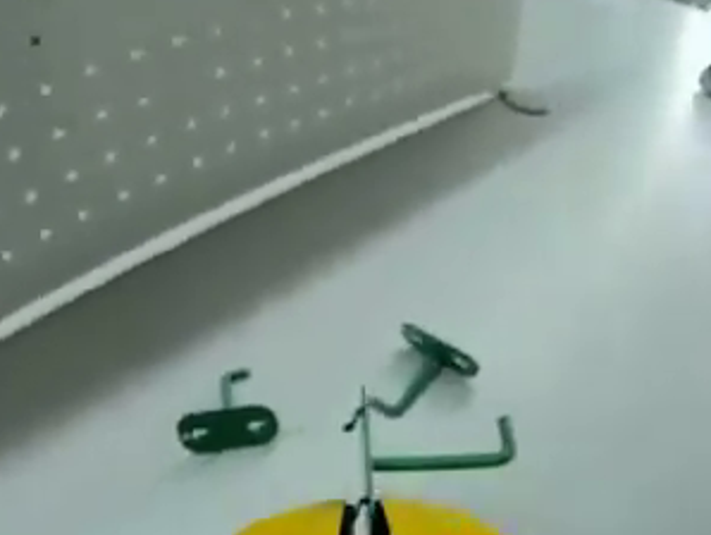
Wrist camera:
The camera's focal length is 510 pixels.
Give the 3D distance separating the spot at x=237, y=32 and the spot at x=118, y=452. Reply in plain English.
It's about 23.6 centimetres.
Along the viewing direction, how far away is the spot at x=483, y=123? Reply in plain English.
Around 45.9 centimetres.
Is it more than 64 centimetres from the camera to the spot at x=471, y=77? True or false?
False.
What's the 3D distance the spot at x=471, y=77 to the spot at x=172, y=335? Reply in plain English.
~36.7 centimetres
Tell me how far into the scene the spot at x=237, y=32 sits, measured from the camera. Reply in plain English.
26.9 centimetres.
